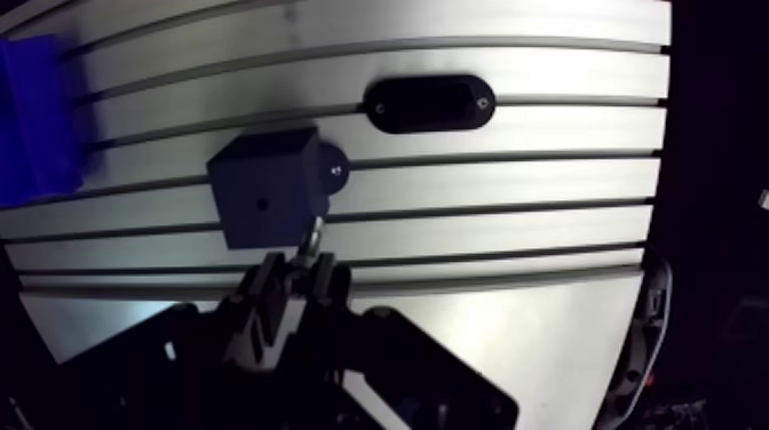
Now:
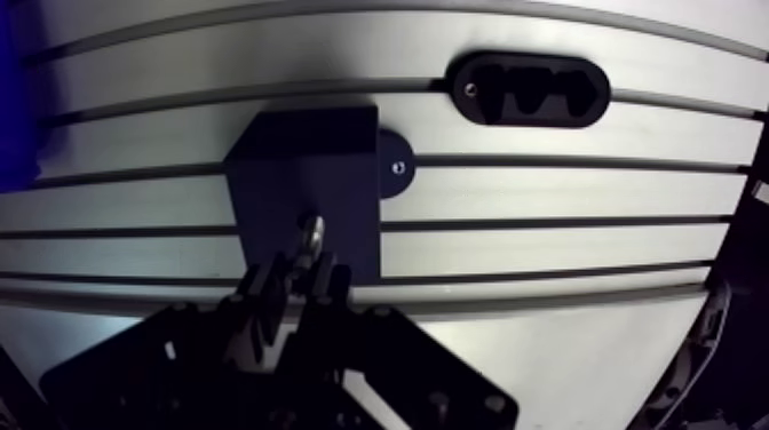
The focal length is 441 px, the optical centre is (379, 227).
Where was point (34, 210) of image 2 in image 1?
[77, 216]
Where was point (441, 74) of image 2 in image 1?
[360, 100]
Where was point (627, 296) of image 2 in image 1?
[560, 277]
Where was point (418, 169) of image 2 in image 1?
[352, 172]
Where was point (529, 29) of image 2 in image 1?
[423, 58]
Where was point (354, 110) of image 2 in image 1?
[300, 130]
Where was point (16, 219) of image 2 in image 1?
[61, 223]
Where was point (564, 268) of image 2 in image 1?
[492, 250]
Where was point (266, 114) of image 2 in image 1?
[242, 137]
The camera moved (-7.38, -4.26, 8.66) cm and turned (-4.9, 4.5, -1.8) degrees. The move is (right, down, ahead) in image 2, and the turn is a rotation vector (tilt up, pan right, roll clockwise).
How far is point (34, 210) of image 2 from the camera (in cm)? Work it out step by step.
Match in image 1: (77, 216)
Lens distortion: too large to triangulate
Depth ≈ 29.2 cm
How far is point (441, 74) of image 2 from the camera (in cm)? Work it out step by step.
Match in image 1: (360, 100)
Lens distortion: small
Without the rotation = (360, 100) rotated by (4.9, -4.5, 1.8) degrees = (329, 56)
Parallax in x = 329 - 441 = -112 px
Pixels from centre = 329 - 379 = -50 px
Depth = (focal length × move right - pixels from centre × move ahead) / parallax = (441 × (-7.38) - (-50) × 8.66) / (-112) = (-3254.58 - (-433)) / (-112) = -2821.58 / (-112) = 25.2 cm
